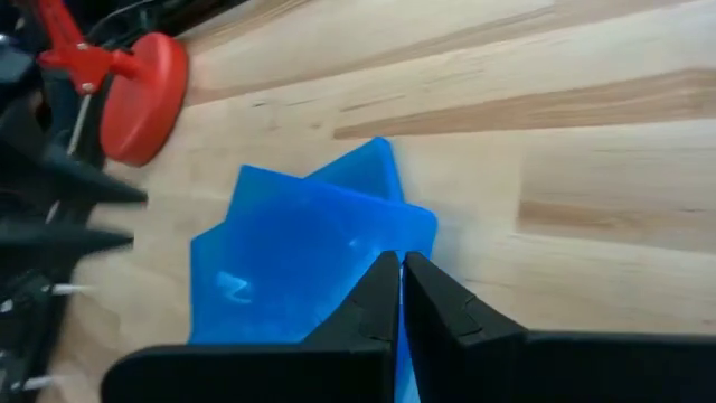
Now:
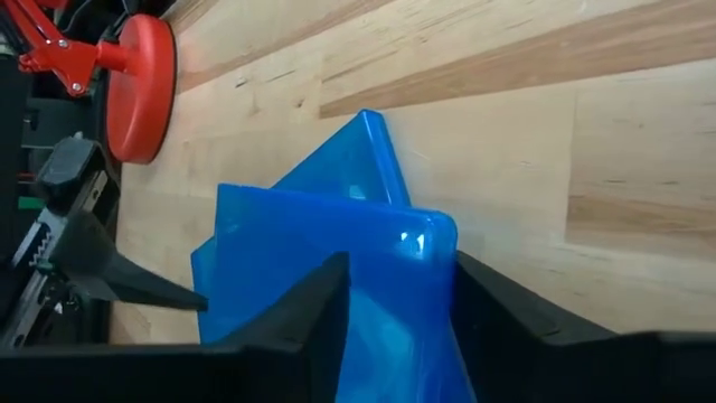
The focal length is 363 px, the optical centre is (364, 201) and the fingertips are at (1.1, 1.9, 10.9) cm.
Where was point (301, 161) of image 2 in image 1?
[321, 167]
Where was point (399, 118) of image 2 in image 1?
[402, 144]
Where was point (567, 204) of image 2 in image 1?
[518, 208]
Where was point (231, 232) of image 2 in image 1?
[245, 213]
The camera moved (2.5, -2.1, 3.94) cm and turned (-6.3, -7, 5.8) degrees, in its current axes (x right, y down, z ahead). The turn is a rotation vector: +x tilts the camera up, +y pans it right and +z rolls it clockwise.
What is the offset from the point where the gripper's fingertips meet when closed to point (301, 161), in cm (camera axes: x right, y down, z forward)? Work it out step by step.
Same point in image 1: (321, 167)
Lens distortion: small
With the camera's turn undone = (321, 167) rotated by (6.3, 7, -5.8) degrees = (360, 129)
Shift in x = 360 − 301 = 59 px
Pixels from centre = 360 − 364 = -4 px
Depth = (focal length × move right − pixels from centre × move ahead) / shift = (363 × 2.5 − (-4) × 3.94) / 59 = (907.5 − (-15.76)) / 59 = 923.26 / 59 = 15.6 cm
Right of the camera = (x − centre x) × depth / focal length = (301 − 364) × 15.6 / 363 = -2.7 cm
Down from the camera = (y − centre y) × depth / focal length = (161 − 201) × 15.6 / 363 = -1.7 cm
Offset = (right, down, depth) − fingertips = (-2.7, -1.7, 15.6) − (1.1, 1.9, 10.9) = (-3.8, -3.6, 4.7) cm
Is that point where the fingertips would close? no
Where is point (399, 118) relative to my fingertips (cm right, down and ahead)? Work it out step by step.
Same point in image 1: (402, 144)
Lens distortion: small
With the camera's turn undone = (402, 144) rotated by (6.3, 7, -5.8) degrees = (441, 95)
Shift in x = 441 − 399 = 42 px
Pixels from centre = 441 − 364 = 77 px
Depth = (focal length × move right − pixels from centre × move ahead) / shift = (363 × 2.5 − 77 × 3.94) / 42 = (907.5 − 303.38) / 42 = 604.12 / 42 = 14.4 cm
Right of the camera = (x − centre x) × depth / focal length = (399 − 364) × 14.4 / 363 = 1.4 cm
Down from the camera = (y − centre y) × depth / focal length = (118 − 201) × 14.4 / 363 = -3.3 cm
Offset = (right, down, depth) − fingertips = (1.4, -3.3, 14.4) − (1.1, 1.9, 10.9) = (0.3, -5.2, 3.5) cm
Is that point where the fingertips would close? no
